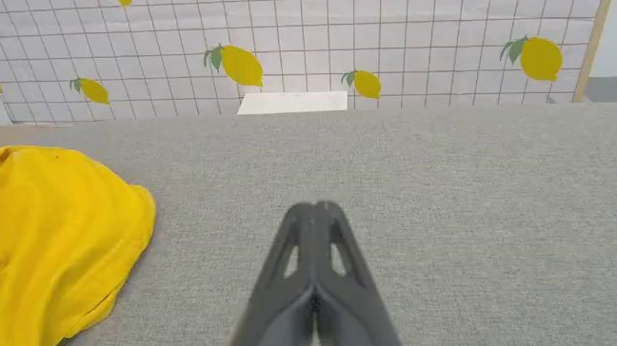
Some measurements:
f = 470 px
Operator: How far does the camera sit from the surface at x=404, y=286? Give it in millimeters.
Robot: roughly 262 millimeters
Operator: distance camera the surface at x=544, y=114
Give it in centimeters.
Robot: roughly 42.9 centimeters
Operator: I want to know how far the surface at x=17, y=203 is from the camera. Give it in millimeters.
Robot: roughly 257 millimeters
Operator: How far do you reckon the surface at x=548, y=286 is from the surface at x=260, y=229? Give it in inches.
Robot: roughly 6.9 inches
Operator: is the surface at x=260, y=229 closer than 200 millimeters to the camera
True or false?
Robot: false
